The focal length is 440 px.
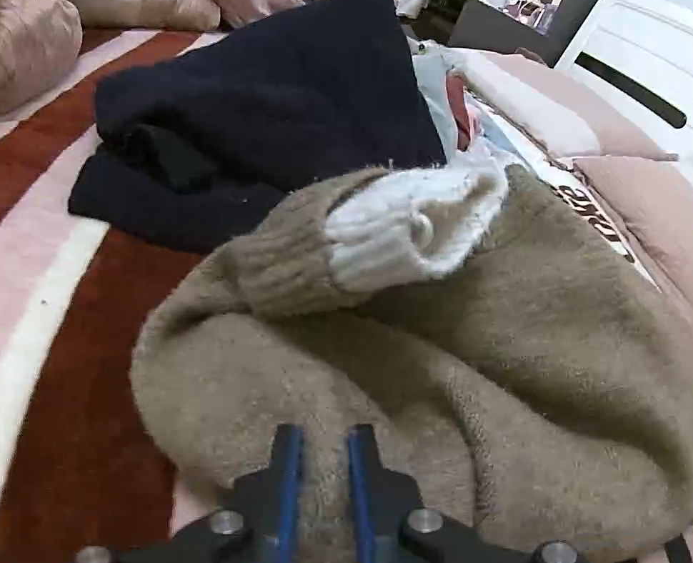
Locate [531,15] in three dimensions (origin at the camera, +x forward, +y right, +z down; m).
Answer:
(1.443, 0.763, -1.106)

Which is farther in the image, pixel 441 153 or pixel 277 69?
pixel 441 153

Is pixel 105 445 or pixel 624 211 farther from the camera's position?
pixel 624 211

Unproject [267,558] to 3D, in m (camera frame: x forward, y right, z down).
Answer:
(0.068, -0.014, 0.050)

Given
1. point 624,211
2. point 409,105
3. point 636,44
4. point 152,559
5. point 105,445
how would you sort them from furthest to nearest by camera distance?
1. point 636,44
2. point 624,211
3. point 409,105
4. point 105,445
5. point 152,559

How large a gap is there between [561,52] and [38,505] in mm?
1786

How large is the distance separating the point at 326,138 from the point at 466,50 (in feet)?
3.759

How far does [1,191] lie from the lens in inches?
9.63

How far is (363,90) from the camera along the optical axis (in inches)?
12.11

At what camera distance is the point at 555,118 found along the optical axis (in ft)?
2.897

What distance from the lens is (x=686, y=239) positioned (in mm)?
562

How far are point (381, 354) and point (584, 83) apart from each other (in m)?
1.458

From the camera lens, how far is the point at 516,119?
93.7cm

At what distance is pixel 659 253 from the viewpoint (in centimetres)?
56.6

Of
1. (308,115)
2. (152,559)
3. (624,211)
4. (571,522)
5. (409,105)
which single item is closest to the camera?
(152,559)

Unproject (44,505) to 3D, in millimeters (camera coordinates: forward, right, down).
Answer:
(125, -119, 85)

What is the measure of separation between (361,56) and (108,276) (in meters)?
0.242

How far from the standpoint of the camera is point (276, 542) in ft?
0.236

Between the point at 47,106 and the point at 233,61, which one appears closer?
the point at 233,61

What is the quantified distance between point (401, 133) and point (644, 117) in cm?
110.3

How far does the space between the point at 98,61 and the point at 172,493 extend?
1.946ft

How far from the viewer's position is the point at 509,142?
81.4 centimetres

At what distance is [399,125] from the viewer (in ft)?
1.073
